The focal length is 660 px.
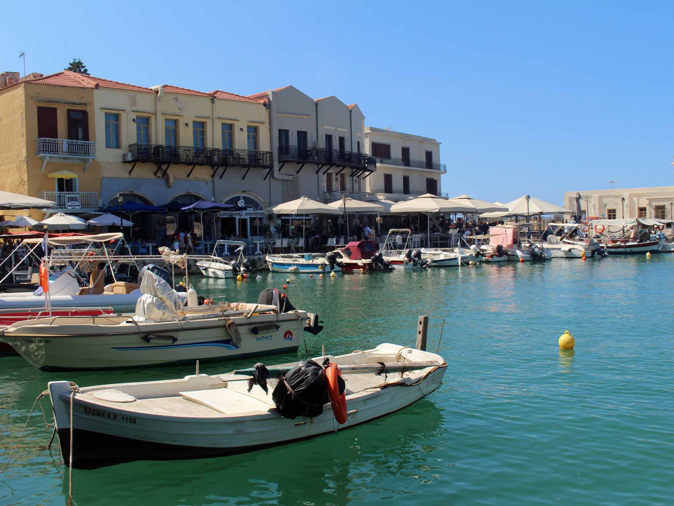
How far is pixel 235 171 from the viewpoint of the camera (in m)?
43.1

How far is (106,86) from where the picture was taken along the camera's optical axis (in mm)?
37636

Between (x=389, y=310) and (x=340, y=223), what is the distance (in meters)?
26.9

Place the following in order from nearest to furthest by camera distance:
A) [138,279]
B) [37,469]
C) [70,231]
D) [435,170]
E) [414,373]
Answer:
[37,469]
[414,373]
[138,279]
[70,231]
[435,170]

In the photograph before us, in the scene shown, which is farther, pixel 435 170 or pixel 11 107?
pixel 435 170

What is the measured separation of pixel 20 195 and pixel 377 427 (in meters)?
19.2

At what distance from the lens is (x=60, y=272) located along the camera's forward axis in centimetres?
1866

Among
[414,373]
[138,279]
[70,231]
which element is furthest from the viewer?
[70,231]

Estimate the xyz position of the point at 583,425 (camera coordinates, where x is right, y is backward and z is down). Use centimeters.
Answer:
(372, -1002, 260)

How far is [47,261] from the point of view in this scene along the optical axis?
14.9 m

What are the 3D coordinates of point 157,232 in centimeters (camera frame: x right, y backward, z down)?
(-1046, -3845, -117)

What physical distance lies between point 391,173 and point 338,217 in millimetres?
12263

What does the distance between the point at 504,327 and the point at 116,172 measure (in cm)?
2697

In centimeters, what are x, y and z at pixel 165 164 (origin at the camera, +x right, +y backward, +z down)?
(-1023, -3948, -529)

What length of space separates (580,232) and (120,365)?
4445 cm

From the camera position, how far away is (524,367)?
13.6 metres

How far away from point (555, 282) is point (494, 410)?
67.6 feet

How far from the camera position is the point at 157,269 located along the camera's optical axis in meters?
17.4

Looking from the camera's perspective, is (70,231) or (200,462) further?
(70,231)

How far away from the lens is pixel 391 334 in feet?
56.7

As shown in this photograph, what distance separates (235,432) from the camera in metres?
8.54

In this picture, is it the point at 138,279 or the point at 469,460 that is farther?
the point at 138,279

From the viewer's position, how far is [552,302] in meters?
23.2
